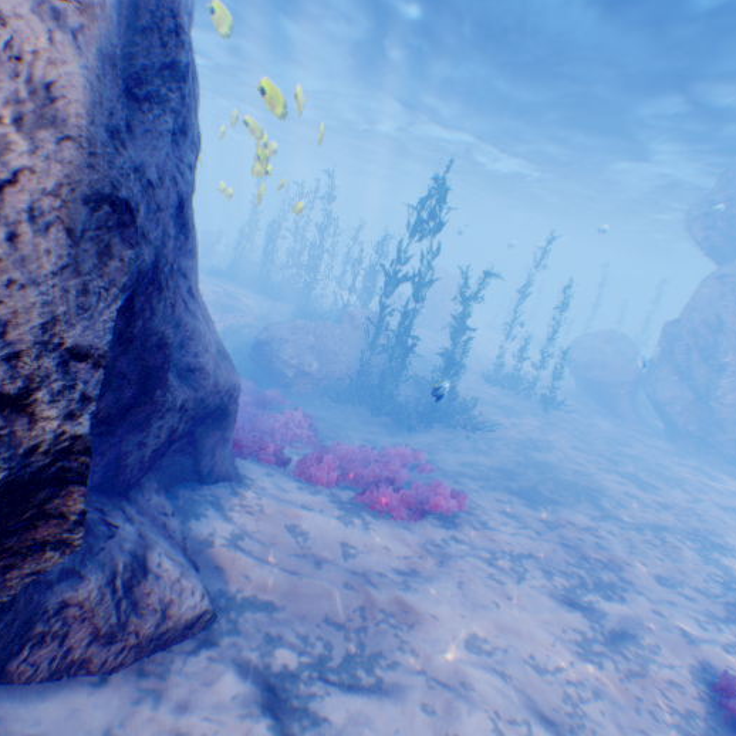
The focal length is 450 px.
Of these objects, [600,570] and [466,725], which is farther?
[600,570]

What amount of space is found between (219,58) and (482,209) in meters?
37.2

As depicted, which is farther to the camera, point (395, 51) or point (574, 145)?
point (574, 145)

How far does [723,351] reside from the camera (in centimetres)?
1997

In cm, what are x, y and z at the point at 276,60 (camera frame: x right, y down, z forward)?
(-506, -1685, 2440)

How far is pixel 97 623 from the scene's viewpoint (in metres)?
3.77

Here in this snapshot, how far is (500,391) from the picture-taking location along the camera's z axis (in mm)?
21512

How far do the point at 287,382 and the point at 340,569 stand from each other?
11.6 metres

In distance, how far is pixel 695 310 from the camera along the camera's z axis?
21.2 metres

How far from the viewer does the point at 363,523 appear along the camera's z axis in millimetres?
7967

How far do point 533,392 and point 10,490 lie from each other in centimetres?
2147

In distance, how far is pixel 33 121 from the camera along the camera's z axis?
247cm

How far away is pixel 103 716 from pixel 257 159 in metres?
8.29

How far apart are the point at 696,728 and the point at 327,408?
12.7 metres

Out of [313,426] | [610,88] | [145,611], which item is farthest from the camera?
[610,88]

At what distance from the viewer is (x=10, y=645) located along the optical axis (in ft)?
10.6

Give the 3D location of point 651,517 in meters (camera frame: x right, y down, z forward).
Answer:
(7.27, 3.85, 12.13)

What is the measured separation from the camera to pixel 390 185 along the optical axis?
189 feet

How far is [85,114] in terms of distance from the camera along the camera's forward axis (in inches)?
104

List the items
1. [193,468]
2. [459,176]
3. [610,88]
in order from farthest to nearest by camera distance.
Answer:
[459,176], [610,88], [193,468]

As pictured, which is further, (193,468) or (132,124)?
(193,468)

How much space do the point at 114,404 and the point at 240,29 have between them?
80.3 ft

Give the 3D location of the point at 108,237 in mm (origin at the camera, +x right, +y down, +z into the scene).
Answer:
(-1749, -876, 2968)
